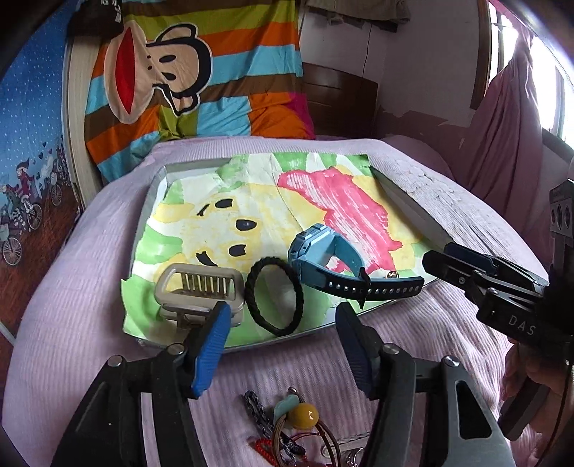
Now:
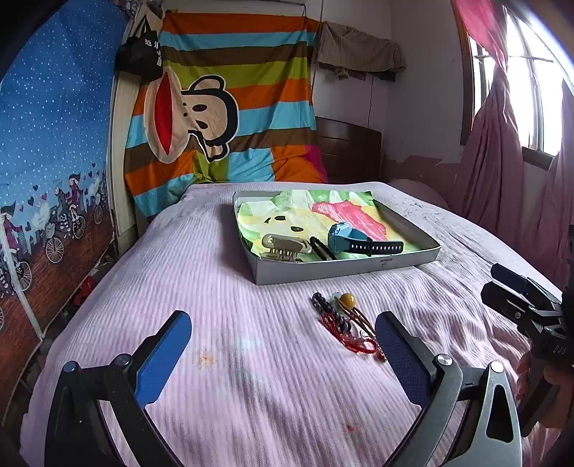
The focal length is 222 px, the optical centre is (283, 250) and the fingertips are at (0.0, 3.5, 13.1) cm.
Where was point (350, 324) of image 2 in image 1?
[306, 444]
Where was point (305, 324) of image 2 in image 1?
[225, 456]
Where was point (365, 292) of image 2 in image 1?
[344, 375]
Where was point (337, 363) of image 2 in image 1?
out of view
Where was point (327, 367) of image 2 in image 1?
out of view
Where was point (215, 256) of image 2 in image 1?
[99, 311]
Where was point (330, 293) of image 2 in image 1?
[278, 382]
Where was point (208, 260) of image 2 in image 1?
[87, 325]
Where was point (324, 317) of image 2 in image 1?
[261, 441]
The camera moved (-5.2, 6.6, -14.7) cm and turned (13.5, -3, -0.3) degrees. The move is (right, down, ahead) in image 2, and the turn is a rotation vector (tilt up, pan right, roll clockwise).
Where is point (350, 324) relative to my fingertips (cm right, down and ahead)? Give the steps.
Match in image 1: (306, 444)
Lens distortion: too large to triangulate
Depth ≈ 21.1 cm
Right of the camera ≈ 6.9 cm
Down from the camera ≈ 7.6 cm
From the fingertips = (right, down, depth) − fingertips = (6.9, 7.6, 21.1) − (0.0, 3.5, 13.1) = (6.9, 4.1, 8.0) cm
Would closing now pinch that exact spot? no
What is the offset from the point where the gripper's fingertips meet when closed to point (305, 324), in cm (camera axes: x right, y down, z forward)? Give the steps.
Match in image 1: (225, 456)
Lens distortion: too large to triangulate
Depth ≈ 20.3 cm
Right of the camera ≈ 2.1 cm
Down from the camera ≈ 7.1 cm
From the fingertips = (right, down, depth) − fingertips = (2.1, 7.1, 20.3) − (0.0, 3.5, 13.1) = (2.1, 3.6, 7.2) cm
Would closing now pinch that exact spot? no
